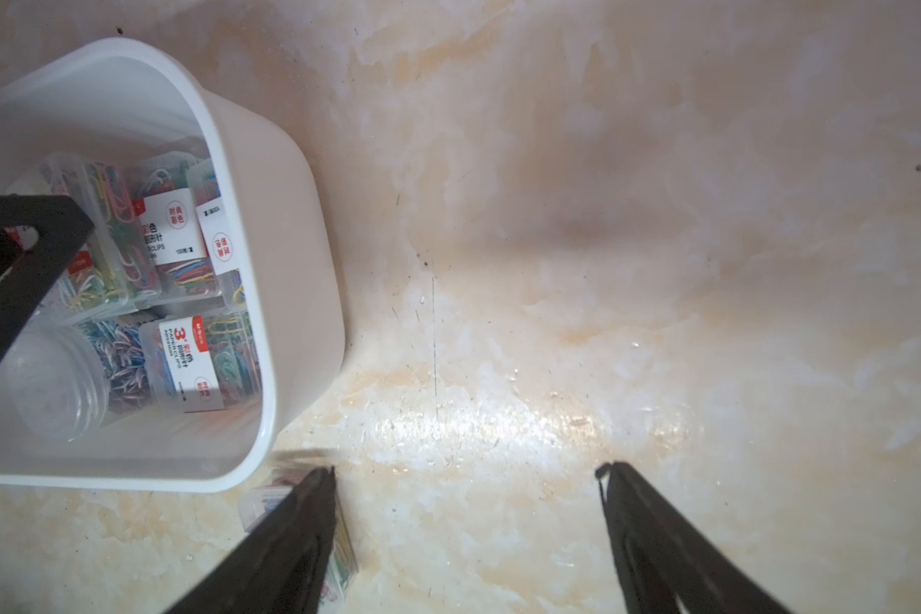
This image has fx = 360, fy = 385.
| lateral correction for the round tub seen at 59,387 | left |
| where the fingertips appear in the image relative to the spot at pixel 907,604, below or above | above |
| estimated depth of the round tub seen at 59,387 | 18.6 centimetres |
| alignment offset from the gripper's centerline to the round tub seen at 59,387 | left: 21.4 centimetres, down: 3.6 centimetres |
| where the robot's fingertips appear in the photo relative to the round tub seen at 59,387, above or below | below |
